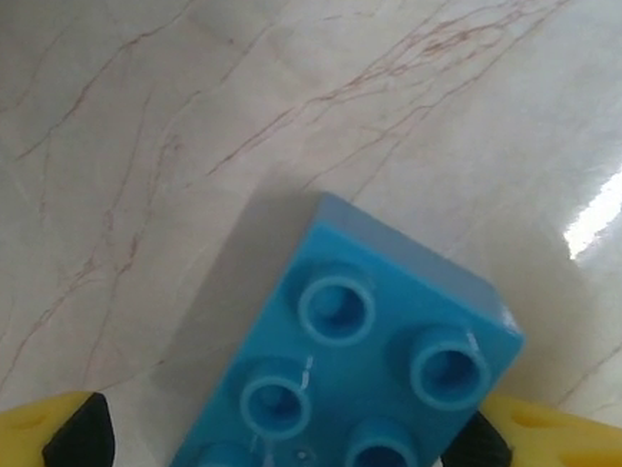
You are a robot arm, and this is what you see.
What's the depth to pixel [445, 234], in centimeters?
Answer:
Depth: 9.0 cm.
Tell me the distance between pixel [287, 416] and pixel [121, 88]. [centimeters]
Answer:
approx 5.6 cm
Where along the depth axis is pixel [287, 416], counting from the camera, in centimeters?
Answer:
7.5 cm from the camera.
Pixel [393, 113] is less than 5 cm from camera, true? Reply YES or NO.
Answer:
NO
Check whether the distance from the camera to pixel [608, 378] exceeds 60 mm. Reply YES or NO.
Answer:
YES
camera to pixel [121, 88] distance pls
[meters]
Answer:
Looks like 0.088 m.
